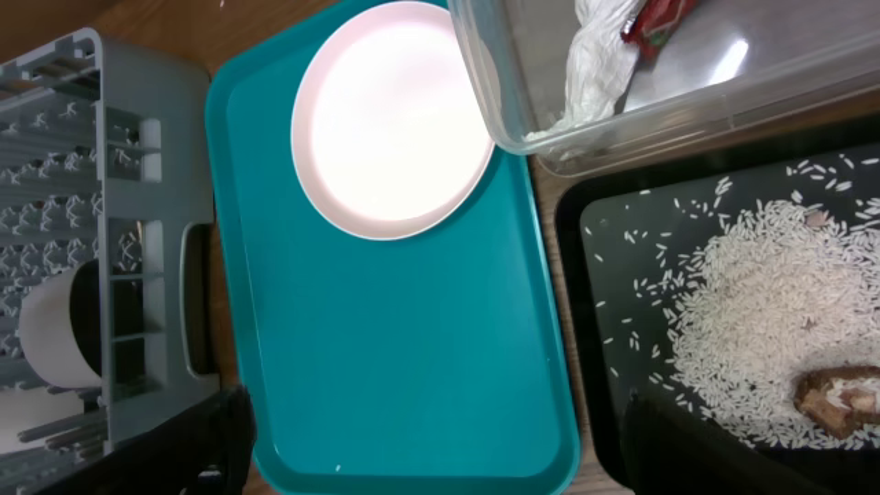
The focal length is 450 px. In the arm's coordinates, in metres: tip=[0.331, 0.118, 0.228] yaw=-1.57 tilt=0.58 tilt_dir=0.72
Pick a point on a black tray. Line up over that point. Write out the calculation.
Black tray: at (835, 468)
Going straight down, the gripper lands at: (571, 297)
Gap right in the picture ≈ 0.143 m
Gap up in the picture ≈ -0.087 m
Picture right, in the arm's axes = (cos(yaw), sin(yaw)) = (cos(-1.57), sin(-1.57)) = (0.001, -1.000)
Picture up, in the arm's axes = (-sin(yaw), cos(yaw)) = (1.000, 0.001)
Move = gap right × picture right + gap up × picture up = 0.143 × (0.001, -1.000) + (-0.087) × (1.000, 0.001) = (-0.087, -0.143) m
Goal = tip + move = (0.331, 0.118) + (-0.087, -0.143) = (0.244, -0.025) m
Length of the move = √((-0.087)² + (-0.143)²) = 0.167 m
Lined up to begin with (within 0.02 m)? 0.167 ≥ 0.02, so no
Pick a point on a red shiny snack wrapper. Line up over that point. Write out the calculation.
Red shiny snack wrapper: at (655, 19)
Going straight down, the gripper lands at: (571, 297)
Gap right in the picture ≈ 0.051 m
Gap up in the picture ≈ 0.166 m
Picture right, in the arm's axes = (cos(yaw), sin(yaw)) = (cos(-1.57), sin(-1.57)) = (0.001, -1.000)
Picture up, in the arm's axes = (-sin(yaw), cos(yaw)) = (1.000, 0.001)
Move = gap right × picture right + gap up × picture up = 0.051 × (0.001, -1.000) + 0.166 × (1.000, 0.001) = (0.166, -0.051) m
Goal = tip + move = (0.331, 0.118) + (0.166, -0.051) = (0.497, 0.067) m
Length of the move = √(0.166² + (-0.051)²) = 0.174 m
Lined up to begin with (within 0.02 m)? 0.174 ≥ 0.02, so no
